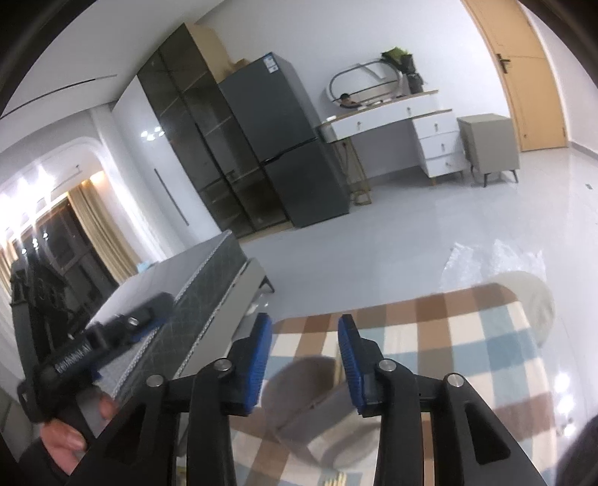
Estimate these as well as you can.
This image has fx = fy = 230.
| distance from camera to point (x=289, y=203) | 1.890 meters |
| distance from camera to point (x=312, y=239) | 1.724 meters |
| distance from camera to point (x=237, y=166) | 1.919 meters |
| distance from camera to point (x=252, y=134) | 1.617 meters |
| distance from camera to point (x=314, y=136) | 1.535 meters |
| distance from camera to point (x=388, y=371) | 0.070 meters |
